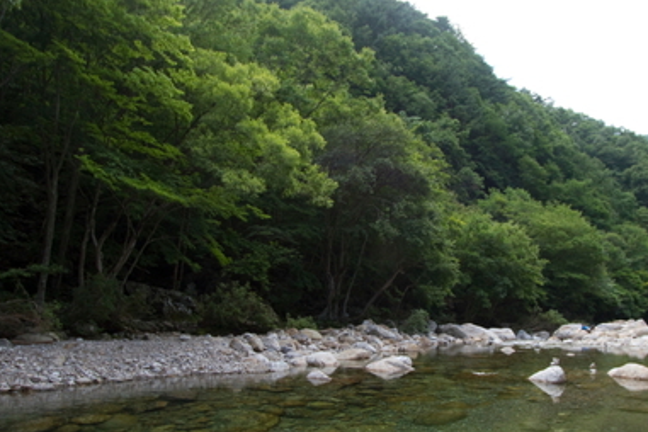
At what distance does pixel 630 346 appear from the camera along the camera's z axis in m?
25.4

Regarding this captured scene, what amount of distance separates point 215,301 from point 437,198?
14.0 meters

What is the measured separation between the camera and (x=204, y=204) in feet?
58.7

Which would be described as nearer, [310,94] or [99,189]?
[99,189]

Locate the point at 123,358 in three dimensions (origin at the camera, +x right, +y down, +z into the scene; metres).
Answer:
(-4.53, 3.32, 13.31)

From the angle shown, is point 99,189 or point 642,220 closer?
point 99,189

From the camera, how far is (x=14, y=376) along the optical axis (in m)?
11.1

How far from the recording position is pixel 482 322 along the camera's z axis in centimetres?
3374

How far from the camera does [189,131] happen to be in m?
18.1

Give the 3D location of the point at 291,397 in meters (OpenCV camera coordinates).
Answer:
(-0.59, 3.57, 10.79)

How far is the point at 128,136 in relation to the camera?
54.5 feet

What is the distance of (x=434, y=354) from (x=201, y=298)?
8632mm

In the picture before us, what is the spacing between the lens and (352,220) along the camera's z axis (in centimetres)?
2526

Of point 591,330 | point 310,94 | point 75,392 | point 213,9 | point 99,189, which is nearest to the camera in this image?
point 75,392

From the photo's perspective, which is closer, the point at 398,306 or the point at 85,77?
the point at 85,77

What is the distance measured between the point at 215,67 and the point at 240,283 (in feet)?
30.5

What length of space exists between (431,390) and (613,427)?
14.6 ft

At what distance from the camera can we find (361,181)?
75.6ft

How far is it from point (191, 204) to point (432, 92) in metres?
49.8

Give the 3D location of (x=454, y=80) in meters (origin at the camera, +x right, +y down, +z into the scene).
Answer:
(15.63, -15.74, 65.11)

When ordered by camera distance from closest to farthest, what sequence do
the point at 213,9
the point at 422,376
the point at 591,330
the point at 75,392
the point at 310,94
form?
the point at 75,392
the point at 422,376
the point at 213,9
the point at 310,94
the point at 591,330

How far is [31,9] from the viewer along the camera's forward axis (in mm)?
15488

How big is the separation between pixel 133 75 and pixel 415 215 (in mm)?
13377
